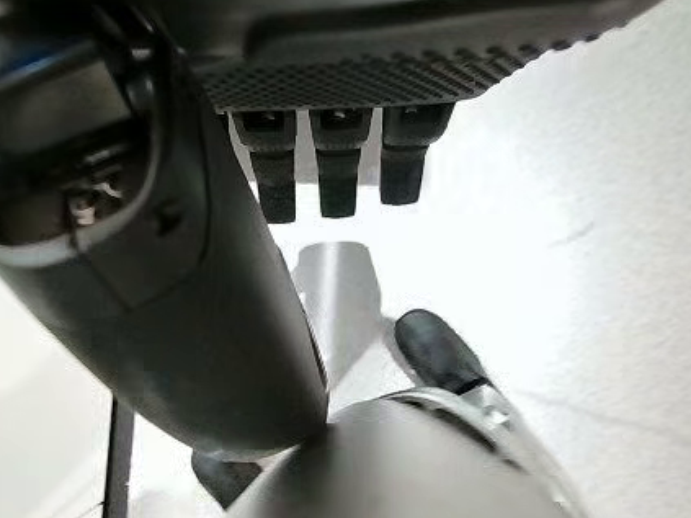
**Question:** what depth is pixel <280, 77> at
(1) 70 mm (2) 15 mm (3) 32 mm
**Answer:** (1) 70 mm

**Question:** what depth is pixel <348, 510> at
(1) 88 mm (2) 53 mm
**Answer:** (1) 88 mm

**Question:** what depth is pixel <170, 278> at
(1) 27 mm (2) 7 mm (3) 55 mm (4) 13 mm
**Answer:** (3) 55 mm

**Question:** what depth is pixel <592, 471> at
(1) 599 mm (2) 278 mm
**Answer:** (1) 599 mm

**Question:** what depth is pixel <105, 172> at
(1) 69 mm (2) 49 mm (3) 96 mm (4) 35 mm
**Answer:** (2) 49 mm

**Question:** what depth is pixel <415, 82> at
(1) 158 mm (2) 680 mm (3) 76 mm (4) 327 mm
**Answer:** (3) 76 mm

